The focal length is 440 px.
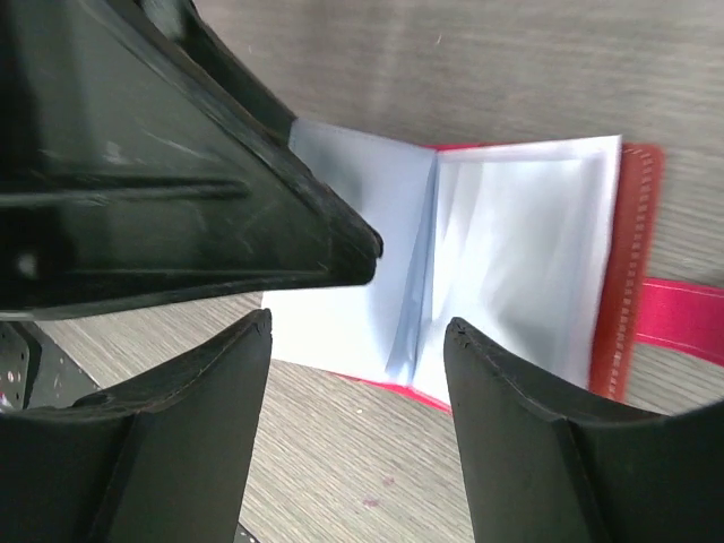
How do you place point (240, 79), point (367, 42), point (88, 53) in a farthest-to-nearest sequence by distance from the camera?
point (367, 42) → point (240, 79) → point (88, 53)

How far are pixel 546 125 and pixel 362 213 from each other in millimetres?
74

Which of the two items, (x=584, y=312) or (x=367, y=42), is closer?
(x=584, y=312)

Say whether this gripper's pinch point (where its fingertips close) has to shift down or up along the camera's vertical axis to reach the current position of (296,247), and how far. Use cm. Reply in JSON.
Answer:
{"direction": "up", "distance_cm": 2.3}

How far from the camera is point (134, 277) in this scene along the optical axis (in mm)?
94

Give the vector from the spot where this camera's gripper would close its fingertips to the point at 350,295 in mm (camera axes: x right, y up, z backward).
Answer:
(-3, 8, -36)

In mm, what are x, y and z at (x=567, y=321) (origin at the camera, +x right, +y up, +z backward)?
(70, -18, -153)

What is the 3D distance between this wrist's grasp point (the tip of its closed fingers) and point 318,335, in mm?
50

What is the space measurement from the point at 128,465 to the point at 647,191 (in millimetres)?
153

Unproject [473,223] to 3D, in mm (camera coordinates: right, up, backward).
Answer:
(41, 18, -166)

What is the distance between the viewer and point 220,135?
0.088m

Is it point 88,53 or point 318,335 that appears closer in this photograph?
point 88,53

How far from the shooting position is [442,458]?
18.2 centimetres

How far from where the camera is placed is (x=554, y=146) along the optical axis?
14.9 centimetres

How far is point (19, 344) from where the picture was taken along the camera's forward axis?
0.376 m

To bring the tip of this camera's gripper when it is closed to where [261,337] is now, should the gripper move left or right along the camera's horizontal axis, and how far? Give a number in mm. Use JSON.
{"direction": "left", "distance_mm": 29}

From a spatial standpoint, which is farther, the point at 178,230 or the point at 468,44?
the point at 468,44

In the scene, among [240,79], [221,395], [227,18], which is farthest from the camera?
[227,18]

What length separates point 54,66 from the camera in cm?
7.8

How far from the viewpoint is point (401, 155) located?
0.569 feet

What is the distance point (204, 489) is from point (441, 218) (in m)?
0.123

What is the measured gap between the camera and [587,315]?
0.149m

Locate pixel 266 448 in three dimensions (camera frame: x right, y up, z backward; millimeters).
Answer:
(-52, -95, -237)

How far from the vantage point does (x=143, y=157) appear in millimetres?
87

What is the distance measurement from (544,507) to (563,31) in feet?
0.486

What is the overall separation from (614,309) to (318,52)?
0.164 metres

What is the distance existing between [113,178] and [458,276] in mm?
121
